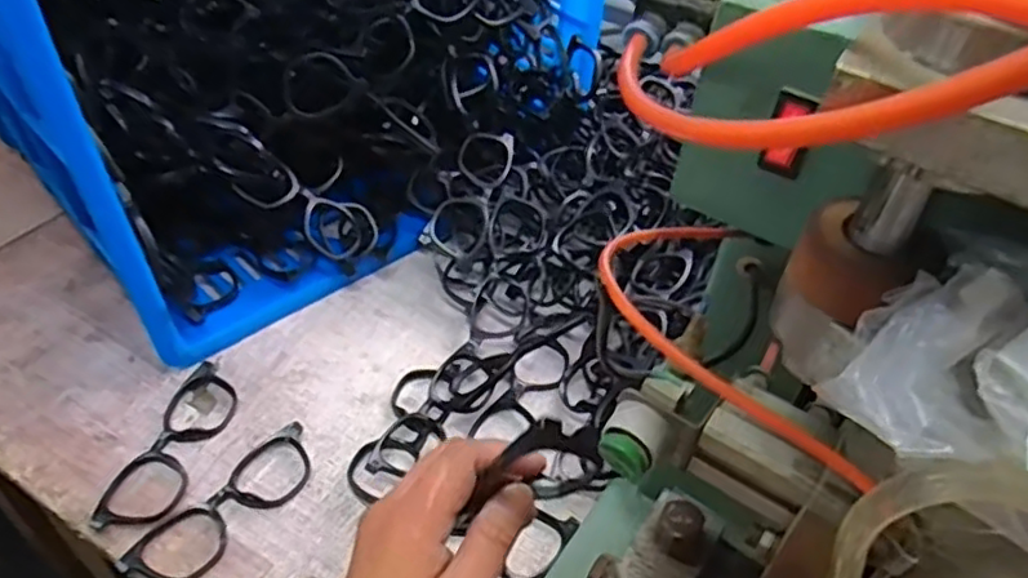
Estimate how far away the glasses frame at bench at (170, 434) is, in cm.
54.4
